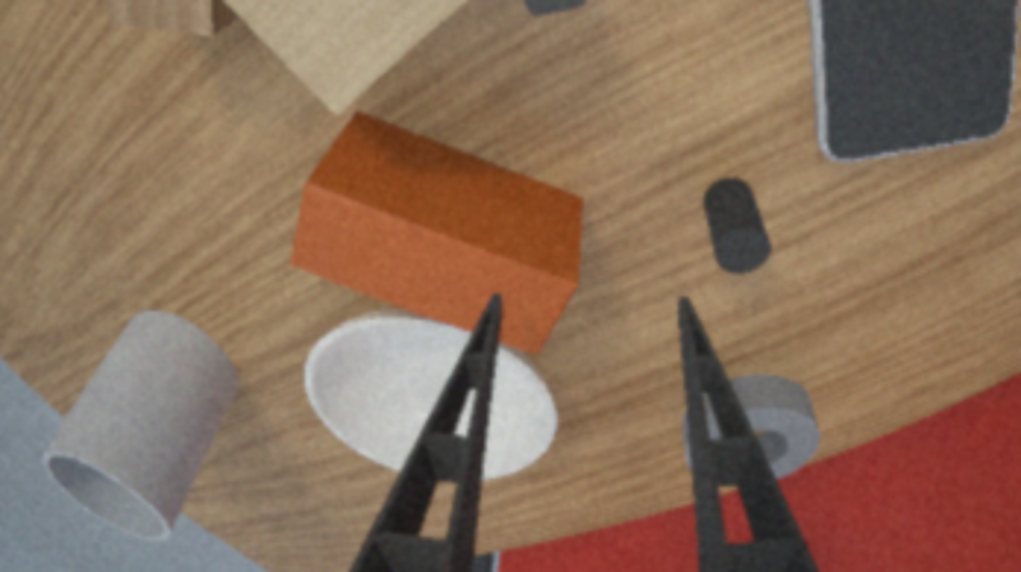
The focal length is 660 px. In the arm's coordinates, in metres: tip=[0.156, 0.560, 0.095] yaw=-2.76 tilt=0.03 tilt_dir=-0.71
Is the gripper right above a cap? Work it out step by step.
Cap: at (734, 227)
Going straight down, the gripper lands at: (594, 182)
Error right in the picture ≈ 0.043 m
Error up in the picture ≈ 0.002 m
Picture right, in the arm's axes = (cos(yaw), sin(yaw)) = (cos(-2.76), sin(-2.76)) = (-0.928, -0.372)
Picture up, in the arm's axes = (-sin(yaw), cos(yaw)) = (0.372, -0.928)
Move = error right · picture right + error up · picture up = 0.043 · (-0.928, -0.372) + 0.002 · (0.372, -0.928) = (-0.039, -0.018) m
Target = tip + move = (0.156, 0.560) + (-0.039, -0.018) = (0.117, 0.542) m
Length of the move = √((-0.039)² + (-0.018)²) = 0.043 m
Lined up (within 0.02 m)? 0.043 ≥ 0.02, so no
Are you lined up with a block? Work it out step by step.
Block: at (438, 230)
Going straight down, the gripper lands at: (594, 182)
Error right in the picture ≈ -0.042 m
Error up in the picture ≈ 0.011 m (measured parallel to the ground, though from here the point appears below the landing spot)
Picture right, in the arm's axes = (cos(yaw), sin(yaw)) = (cos(-2.76), sin(-2.76)) = (-0.928, -0.372)
Picture up, in the arm's axes = (-sin(yaw), cos(yaw)) = (0.372, -0.928)
Move = error right · picture right + error up · picture up = -0.042 · (-0.928, -0.372) + 0.011 · (0.372, -0.928) = (0.043, 0.005) m
Target = tip + move = (0.156, 0.560) + (0.043, 0.005) = (0.199, 0.565) m
Length of the move = √(0.043² + 0.005²) = 0.043 m
Lined up (within 0.02 m)? 0.043 ≥ 0.02, so no
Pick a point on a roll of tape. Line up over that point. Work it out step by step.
Roll of tape: at (776, 412)
Going straight down, the gripper lands at: (594, 182)
Error right in the picture ≈ 0.078 m
Error up in the picture ≈ -0.099 m
Picture right, in the arm's axes = (cos(yaw), sin(yaw)) = (cos(-2.76), sin(-2.76)) = (-0.928, -0.372)
Picture up, in the arm's axes = (-sin(yaw), cos(yaw)) = (0.372, -0.928)
Move = error right · picture right + error up · picture up = 0.078 · (-0.928, -0.372) + (-0.099) · (0.372, -0.928) = (-0.109, 0.063) m
Target = tip + move = (0.156, 0.560) + (-0.109, 0.063) = (0.047, 0.623) m
Length of the move = √((-0.109)² + 0.063²) = 0.126 m
Already lined up (within 0.02 m)? 0.126 ≥ 0.02, so no
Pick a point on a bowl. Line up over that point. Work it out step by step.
Bowl: at (403, 382)
Going straight down, the gripper lands at: (594, 182)
Error right in the picture ≈ -0.082 m
Error up in the picture ≈ -0.103 m
Picture right, in the arm's axes = (cos(yaw), sin(yaw)) = (cos(-2.76), sin(-2.76)) = (-0.928, -0.372)
Picture up, in the arm's axes = (-sin(yaw), cos(yaw)) = (0.372, -0.928)
Move = error right · picture right + error up · picture up = -0.082 · (-0.928, -0.372) + (-0.103) · (0.372, -0.928) = (0.038, 0.126) m
Target = tip + move = (0.156, 0.560) + (0.038, 0.126) = (0.194, 0.686) m
Length of the move = √(0.038² + 0.126²) = 0.132 m
Already lined up (within 0.02 m)? 0.132 ≥ 0.02, so no
